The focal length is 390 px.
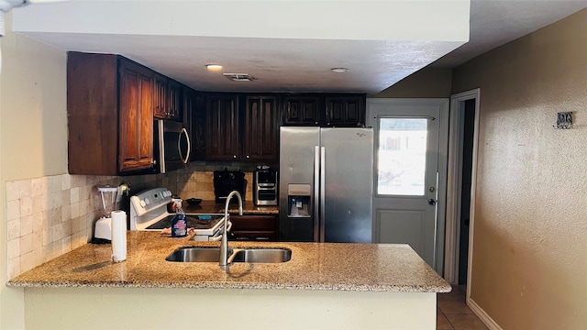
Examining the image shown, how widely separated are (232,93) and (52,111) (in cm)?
212

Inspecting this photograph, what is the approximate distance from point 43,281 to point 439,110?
3.96 m

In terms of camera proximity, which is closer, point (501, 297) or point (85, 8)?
point (85, 8)

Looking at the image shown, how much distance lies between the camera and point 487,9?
2.33 meters

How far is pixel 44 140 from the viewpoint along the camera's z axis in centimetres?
204

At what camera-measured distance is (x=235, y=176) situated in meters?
4.23

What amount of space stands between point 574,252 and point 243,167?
313cm

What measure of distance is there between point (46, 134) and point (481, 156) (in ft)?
11.1

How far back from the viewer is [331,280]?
6.02 feet

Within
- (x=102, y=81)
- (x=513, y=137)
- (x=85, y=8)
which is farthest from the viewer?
(x=513, y=137)

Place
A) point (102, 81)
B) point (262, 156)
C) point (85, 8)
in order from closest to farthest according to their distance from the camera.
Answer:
point (85, 8) → point (102, 81) → point (262, 156)

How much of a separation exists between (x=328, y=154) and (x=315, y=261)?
153 centimetres

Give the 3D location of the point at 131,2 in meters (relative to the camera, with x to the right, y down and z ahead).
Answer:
(-0.75, -0.75, 1.80)

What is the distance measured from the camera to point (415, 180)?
444 cm

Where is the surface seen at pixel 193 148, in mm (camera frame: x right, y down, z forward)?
(-1034, -175, 4020)

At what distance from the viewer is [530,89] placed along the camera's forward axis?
2.83 meters

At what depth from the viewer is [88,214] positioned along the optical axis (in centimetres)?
243

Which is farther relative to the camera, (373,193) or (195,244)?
(373,193)

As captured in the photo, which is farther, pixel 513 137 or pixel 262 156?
pixel 262 156

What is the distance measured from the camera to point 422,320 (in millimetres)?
1924

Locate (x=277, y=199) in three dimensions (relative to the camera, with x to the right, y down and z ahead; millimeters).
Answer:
(-169, 362, 4113)

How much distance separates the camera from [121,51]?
217 centimetres

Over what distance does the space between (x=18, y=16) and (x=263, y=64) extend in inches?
50.5
